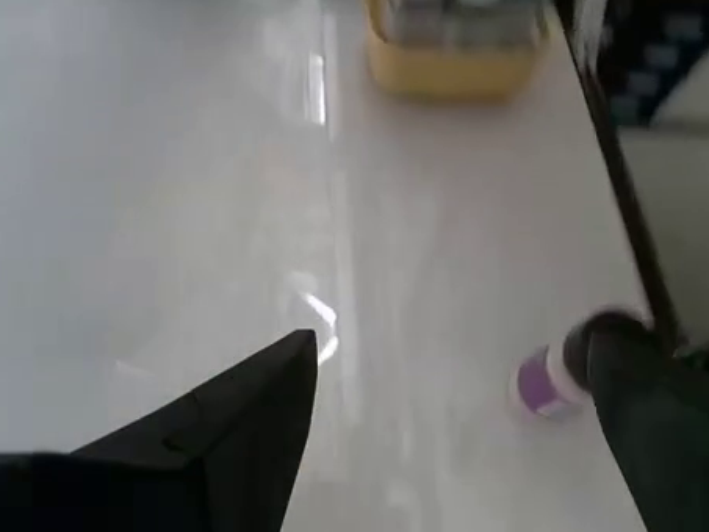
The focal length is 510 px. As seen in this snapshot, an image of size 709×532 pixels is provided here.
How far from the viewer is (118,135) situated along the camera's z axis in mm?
411

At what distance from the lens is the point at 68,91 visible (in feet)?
1.392

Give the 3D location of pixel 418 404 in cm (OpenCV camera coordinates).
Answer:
(4.3, 9.3, 33.7)

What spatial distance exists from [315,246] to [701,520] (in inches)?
12.92

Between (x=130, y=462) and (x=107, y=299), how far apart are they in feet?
1.072

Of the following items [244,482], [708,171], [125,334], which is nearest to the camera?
[244,482]

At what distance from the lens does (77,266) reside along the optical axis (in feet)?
1.192

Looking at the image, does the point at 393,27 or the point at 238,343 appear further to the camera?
the point at 393,27

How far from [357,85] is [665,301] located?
1.041 ft

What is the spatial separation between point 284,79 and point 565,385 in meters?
0.339

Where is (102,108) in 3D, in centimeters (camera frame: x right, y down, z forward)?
(-19.6, -12.3, 42.0)

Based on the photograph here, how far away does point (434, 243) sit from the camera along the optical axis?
390mm

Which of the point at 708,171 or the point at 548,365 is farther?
the point at 708,171

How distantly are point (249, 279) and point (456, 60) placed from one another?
0.238 m

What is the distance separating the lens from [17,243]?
0.368m

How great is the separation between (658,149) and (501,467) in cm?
162.4

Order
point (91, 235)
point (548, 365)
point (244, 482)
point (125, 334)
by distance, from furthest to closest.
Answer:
point (91, 235) → point (125, 334) → point (548, 365) → point (244, 482)

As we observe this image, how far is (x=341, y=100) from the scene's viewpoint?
442mm

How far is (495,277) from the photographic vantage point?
14.97 inches

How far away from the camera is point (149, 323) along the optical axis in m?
0.350

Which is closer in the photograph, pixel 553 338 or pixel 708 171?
pixel 553 338

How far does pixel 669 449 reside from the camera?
74 millimetres

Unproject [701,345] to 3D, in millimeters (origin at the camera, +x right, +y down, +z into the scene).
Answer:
(242, 55, 327)
